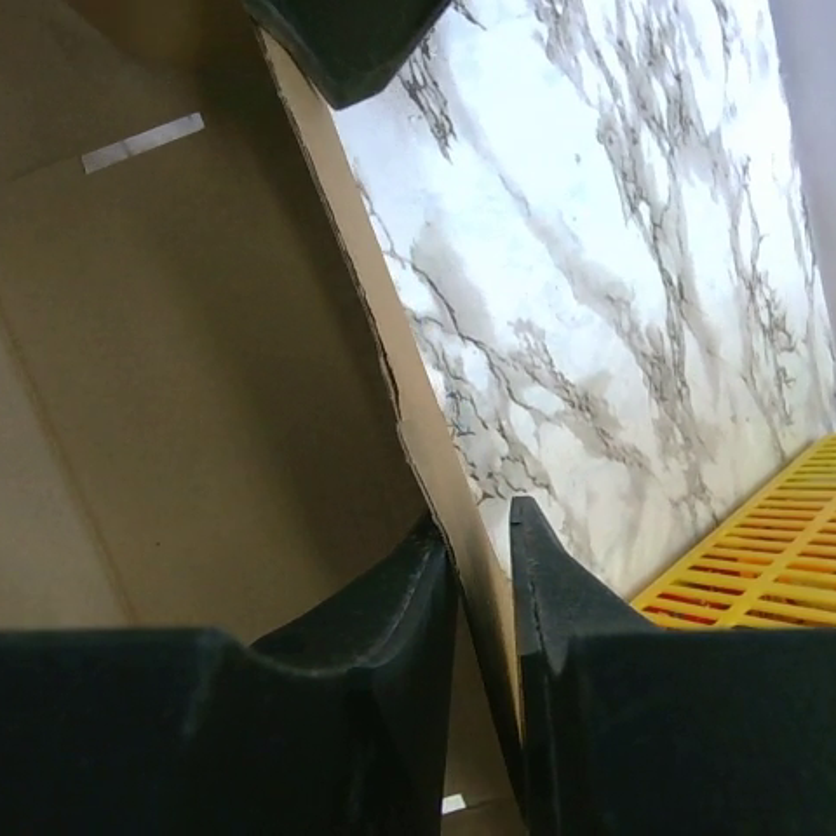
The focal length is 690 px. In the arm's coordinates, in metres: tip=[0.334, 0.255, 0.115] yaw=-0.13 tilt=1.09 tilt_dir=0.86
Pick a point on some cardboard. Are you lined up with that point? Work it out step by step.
Cardboard: pixel (180, 451)
Going straight down, the gripper lands at: (345, 490)
Offset right in the picture ≈ -0.029 m
Offset up in the picture ≈ 0.011 m
Picture right, in the arm's axes = (cos(yaw), sin(yaw)) = (cos(-0.13), sin(-0.13)) = (0.992, -0.130)
Picture up, in the arm's axes = (-sin(yaw), cos(yaw)) = (0.130, 0.992)
Move = offset right × picture right + offset up × picture up = -0.029 × (0.992, -0.130) + 0.011 × (0.130, 0.992) = (-0.027, 0.015) m
New position = tip + move = (0.334, 0.255) + (-0.027, 0.015) = (0.307, 0.270) m
Distance to move = √((-0.027)² + 0.015²) = 0.031 m
Lined up (within 0.02 m)? 0.031 ≥ 0.02, so no
